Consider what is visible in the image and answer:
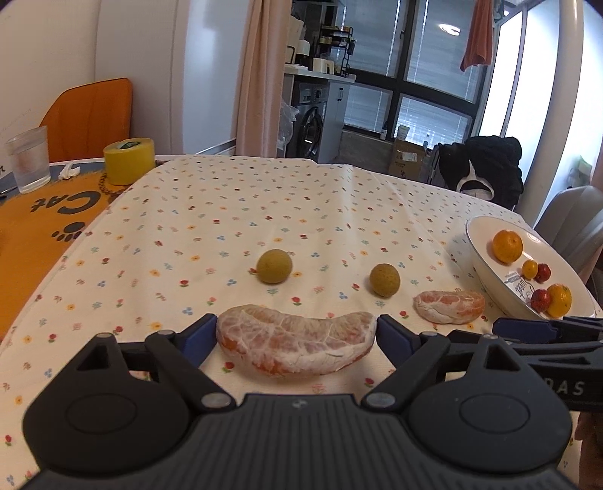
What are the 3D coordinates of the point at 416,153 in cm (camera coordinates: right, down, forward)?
(104.1, -87.2, 221.7)

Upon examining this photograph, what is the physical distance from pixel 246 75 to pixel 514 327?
1139 mm

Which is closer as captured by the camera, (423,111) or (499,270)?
(499,270)

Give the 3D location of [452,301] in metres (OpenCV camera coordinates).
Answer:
(0.120, 0.039, 0.193)

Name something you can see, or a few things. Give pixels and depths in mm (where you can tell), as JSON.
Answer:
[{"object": "large peeled citrus segment", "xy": [298, 349], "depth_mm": 120}, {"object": "glass", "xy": [28, 158]}, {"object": "black garment", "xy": [486, 166], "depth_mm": 960}, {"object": "orange mat", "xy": [42, 222]}, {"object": "yellow tape roll", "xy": [129, 160], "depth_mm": 320}]

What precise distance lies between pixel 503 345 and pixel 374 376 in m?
0.102

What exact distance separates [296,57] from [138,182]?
1.948 m

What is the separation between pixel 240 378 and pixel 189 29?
900 millimetres

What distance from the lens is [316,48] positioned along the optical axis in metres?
2.191

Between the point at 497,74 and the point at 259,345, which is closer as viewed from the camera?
the point at 259,345

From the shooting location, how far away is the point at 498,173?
93.6 centimetres

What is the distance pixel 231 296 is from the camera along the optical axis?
199mm

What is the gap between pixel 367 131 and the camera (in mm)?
2567

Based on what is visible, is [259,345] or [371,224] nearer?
[259,345]

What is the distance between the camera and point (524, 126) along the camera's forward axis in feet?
3.670

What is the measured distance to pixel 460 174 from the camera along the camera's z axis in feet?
3.354

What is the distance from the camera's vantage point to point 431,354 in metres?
0.079

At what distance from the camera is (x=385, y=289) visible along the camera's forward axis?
213 millimetres
